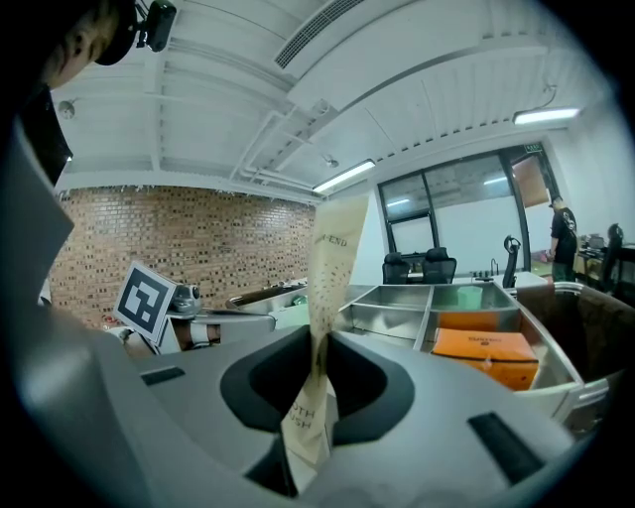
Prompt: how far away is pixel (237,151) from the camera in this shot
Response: 1.65 m

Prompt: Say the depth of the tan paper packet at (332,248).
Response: 0.11 m

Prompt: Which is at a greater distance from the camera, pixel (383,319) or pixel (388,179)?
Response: pixel (388,179)

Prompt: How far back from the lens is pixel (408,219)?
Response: 2.62 m

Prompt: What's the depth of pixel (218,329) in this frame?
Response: 0.13 m

